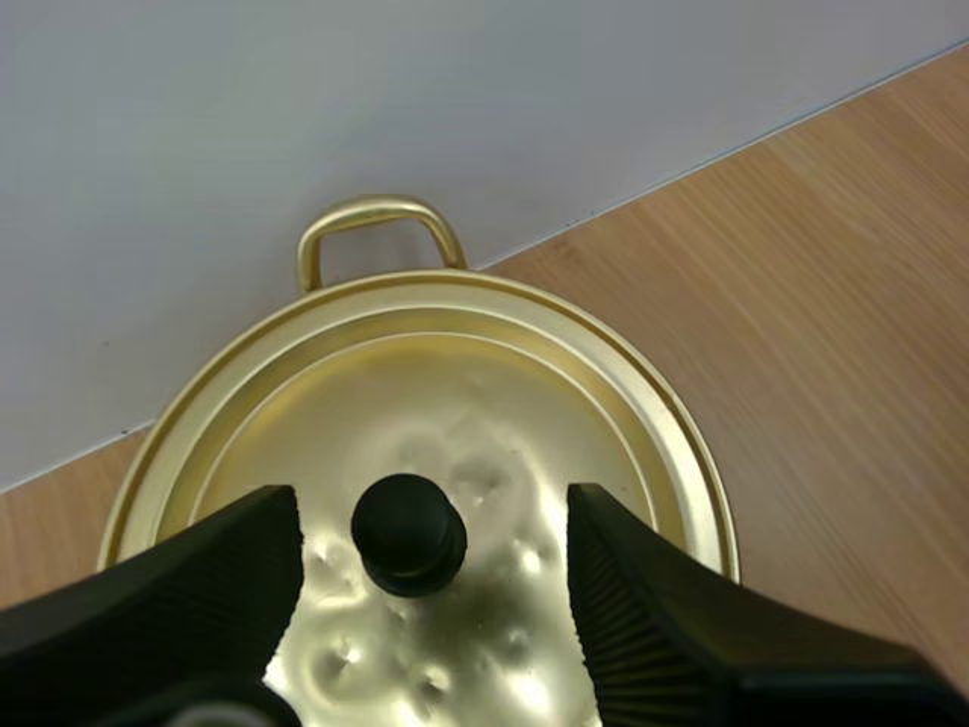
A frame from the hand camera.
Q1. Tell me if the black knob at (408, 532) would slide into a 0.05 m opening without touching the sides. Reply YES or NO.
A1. YES

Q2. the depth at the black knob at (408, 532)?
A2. 137 mm

